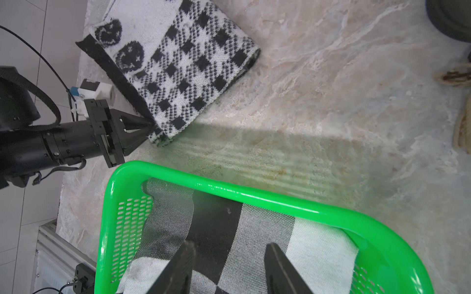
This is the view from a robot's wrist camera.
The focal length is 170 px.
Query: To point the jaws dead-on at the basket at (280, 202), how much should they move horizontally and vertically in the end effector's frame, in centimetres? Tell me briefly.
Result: It's 4.9 cm to the right and 2.8 cm down.
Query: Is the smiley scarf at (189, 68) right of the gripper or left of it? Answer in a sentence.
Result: With the gripper as reference, the smiley scarf at (189, 68) sits to the left.
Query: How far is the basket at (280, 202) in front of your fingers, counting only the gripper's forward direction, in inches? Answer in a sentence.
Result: To be level with the basket at (280, 202), the gripper must still advance 2.5 in.
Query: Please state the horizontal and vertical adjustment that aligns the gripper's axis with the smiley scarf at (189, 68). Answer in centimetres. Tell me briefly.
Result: You'd move 8.0 cm to the left and 7.9 cm up.
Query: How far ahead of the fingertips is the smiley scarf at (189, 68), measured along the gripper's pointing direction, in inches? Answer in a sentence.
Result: The smiley scarf at (189, 68) lies ahead of the gripper tips, along the gripper axis, by 10.7 in.
